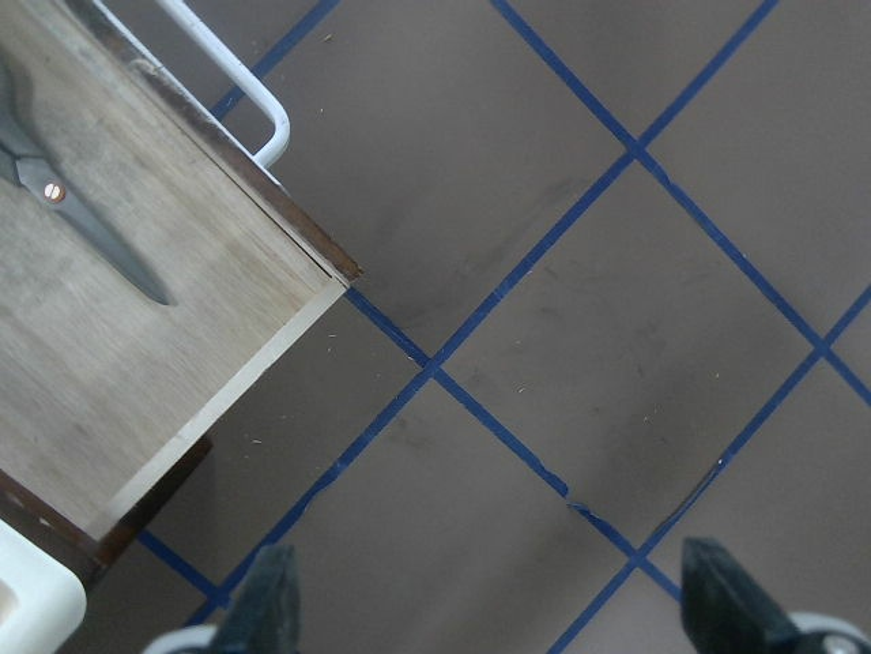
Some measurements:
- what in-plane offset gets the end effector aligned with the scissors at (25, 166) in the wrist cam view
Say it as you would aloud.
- Left: two hundred thirty-three millimetres; up: one hundred twenty-five millimetres
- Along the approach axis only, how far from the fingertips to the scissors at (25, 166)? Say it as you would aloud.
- One hundred eighty-five millimetres
